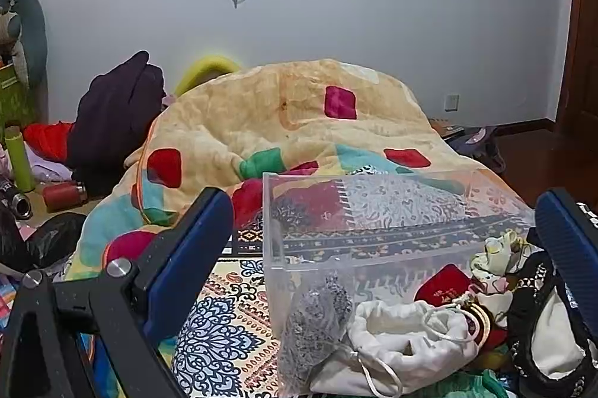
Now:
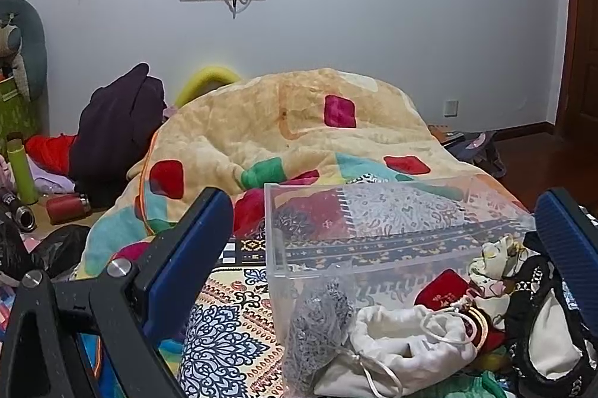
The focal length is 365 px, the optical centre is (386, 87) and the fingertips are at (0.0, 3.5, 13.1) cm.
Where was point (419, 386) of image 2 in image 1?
[419, 385]
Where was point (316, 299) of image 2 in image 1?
[314, 293]
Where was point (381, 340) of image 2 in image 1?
[380, 337]
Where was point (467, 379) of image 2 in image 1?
[467, 377]
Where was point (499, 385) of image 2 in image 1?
[500, 385]
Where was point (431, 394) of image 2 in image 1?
[430, 393]
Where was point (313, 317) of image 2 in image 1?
[311, 312]
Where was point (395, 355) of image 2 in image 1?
[395, 352]
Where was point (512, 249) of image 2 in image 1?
[515, 245]
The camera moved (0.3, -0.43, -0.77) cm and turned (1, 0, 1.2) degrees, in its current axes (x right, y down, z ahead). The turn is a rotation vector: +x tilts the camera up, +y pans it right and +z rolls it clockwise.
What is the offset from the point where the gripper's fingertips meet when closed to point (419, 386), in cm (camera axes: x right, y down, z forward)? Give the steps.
Same point in image 1: (419, 385)
Lens distortion: too large to triangulate
Depth ≈ 15.8 cm
Right of the camera ≈ 2.0 cm
Down from the camera ≈ 17.4 cm
Offset = (right, down, depth) - fingertips = (2.0, 17.4, 15.8) - (0.0, 3.5, 13.1) = (2.0, 13.9, 2.7) cm
If I closed now, would that point be between the fingertips? no
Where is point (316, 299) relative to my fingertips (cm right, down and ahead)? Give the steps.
Same point in image 1: (314, 293)
Lens distortion: too large to triangulate
Depth ≈ 19.6 cm
Right of the camera ≈ -4.3 cm
Down from the camera ≈ 13.2 cm
Offset = (right, down, depth) - fingertips = (-4.3, 13.2, 19.6) - (0.0, 3.5, 13.1) = (-4.3, 9.7, 6.5) cm
If I closed now, would that point be between the fingertips? no
